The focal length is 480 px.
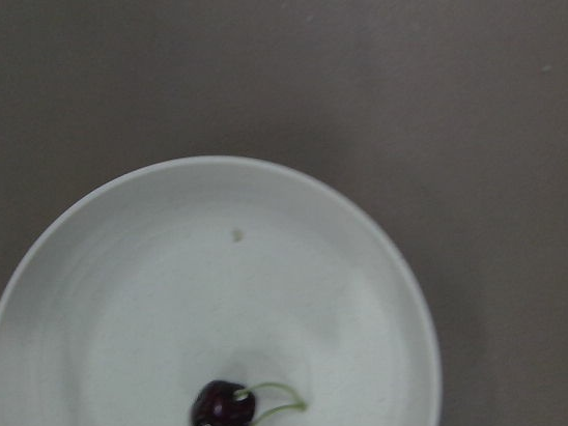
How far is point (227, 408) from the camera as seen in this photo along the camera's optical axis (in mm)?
244

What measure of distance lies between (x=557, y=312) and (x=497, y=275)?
39mm

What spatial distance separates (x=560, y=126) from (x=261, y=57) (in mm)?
168

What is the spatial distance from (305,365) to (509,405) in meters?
0.115

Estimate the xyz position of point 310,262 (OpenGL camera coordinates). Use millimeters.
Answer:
(14, -26, -252)

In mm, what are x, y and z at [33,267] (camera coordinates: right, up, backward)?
(-124, -27, -239)

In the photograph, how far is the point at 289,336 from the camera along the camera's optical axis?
0.827ft

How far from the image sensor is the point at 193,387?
0.254 meters

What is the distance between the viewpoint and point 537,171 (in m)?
0.261

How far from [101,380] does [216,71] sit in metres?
0.178

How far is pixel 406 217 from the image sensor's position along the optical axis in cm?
26.0

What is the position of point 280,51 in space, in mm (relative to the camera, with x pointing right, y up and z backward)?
(-2, 89, -265)

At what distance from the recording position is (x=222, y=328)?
0.832ft

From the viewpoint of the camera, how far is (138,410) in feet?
0.837

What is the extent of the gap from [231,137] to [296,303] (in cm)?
9.7

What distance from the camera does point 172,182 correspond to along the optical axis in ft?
0.775

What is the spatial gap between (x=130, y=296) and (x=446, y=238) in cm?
17.3

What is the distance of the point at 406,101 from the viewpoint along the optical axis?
0.855ft
